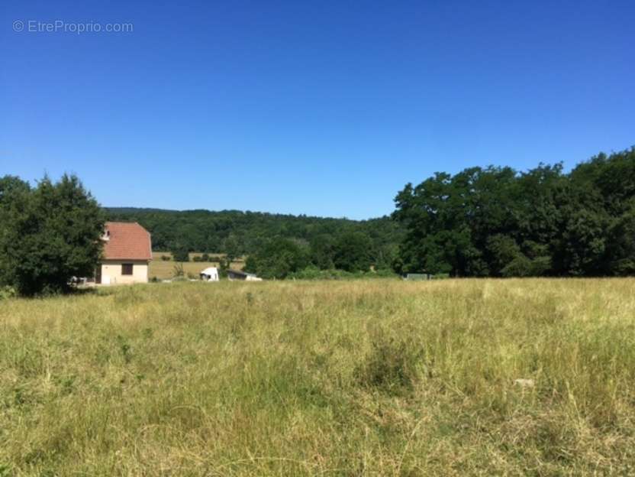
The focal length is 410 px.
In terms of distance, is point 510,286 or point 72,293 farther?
point 72,293

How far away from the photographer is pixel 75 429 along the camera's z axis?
10.6ft

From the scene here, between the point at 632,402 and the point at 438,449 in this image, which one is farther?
the point at 632,402

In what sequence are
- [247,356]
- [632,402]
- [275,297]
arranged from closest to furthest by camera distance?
[632,402], [247,356], [275,297]

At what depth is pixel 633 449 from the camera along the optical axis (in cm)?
253

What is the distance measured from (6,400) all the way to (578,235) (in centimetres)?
4331

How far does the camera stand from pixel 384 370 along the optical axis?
413 centimetres

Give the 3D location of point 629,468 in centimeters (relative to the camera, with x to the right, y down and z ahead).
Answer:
(182, 135, 239)

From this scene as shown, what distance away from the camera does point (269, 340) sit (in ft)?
18.7

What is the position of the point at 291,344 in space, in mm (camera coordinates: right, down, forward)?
(-357, 1435, 5547)

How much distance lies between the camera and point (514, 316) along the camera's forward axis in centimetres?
677

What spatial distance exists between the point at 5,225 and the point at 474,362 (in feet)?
83.0

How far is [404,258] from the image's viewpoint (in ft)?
183

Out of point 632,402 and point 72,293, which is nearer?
point 632,402

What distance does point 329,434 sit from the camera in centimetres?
288

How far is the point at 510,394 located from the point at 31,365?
5.41m

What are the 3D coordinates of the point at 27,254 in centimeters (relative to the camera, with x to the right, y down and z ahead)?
(-1481, 84, 2089)

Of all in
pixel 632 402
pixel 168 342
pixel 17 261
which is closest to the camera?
pixel 632 402

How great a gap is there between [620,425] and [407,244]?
53682 millimetres

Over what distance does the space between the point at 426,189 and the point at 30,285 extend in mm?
44593

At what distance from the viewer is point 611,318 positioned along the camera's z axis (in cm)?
583

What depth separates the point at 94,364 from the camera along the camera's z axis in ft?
17.1

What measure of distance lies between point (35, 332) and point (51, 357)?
1976 millimetres
